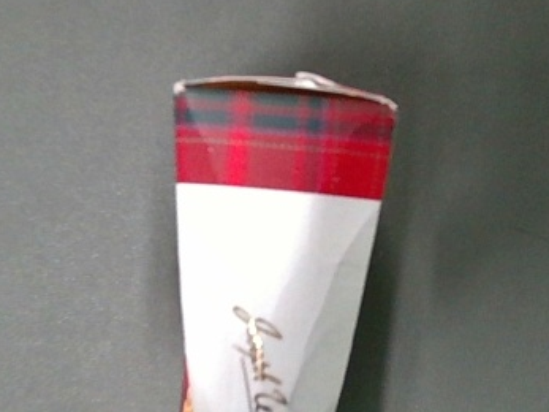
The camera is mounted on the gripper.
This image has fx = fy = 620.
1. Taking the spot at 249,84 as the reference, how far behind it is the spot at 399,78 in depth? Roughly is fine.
11 cm
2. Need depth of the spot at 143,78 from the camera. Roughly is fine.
21 cm
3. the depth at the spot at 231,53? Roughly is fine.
21 cm
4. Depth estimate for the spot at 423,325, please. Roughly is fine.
22 cm
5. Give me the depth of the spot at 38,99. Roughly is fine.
21 cm
